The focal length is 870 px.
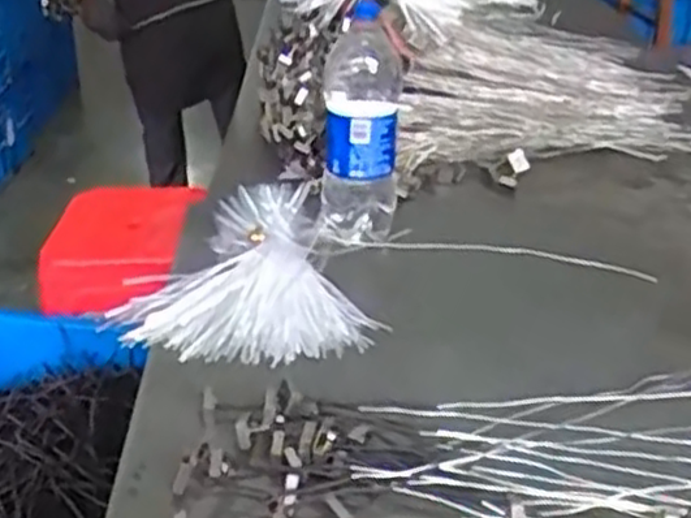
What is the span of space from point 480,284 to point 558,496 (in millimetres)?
403

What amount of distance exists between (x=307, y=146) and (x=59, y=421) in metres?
0.569

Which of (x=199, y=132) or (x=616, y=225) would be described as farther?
(x=199, y=132)

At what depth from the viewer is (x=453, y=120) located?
148.7 centimetres

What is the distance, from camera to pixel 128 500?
0.817 meters

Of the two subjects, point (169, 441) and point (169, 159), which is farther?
point (169, 159)

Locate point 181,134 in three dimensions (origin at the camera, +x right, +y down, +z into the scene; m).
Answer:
(-0.517, -0.392, 2.735)

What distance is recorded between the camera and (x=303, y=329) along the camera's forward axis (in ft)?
3.398

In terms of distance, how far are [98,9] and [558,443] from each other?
2.037 m

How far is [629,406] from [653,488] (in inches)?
4.83

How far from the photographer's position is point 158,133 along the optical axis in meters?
2.673

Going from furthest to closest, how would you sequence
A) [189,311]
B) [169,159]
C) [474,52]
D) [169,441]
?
[169,159]
[474,52]
[189,311]
[169,441]

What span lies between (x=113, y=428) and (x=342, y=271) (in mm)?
388

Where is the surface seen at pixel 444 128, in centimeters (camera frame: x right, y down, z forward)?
(16.8, -22.2, 147.6)

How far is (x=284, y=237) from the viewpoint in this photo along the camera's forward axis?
118.5 cm

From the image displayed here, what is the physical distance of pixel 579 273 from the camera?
118.8cm

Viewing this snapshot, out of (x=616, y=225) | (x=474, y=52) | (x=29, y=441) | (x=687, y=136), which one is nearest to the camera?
(x=29, y=441)

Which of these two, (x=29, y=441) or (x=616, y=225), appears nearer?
(x=29, y=441)

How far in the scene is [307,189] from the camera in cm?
129.0

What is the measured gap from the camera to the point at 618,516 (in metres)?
0.781

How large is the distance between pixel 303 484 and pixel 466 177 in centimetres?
81.9

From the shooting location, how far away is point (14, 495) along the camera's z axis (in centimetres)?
113.0

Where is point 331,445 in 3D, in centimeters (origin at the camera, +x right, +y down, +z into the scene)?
(-1.4, 17.7, 82.7)
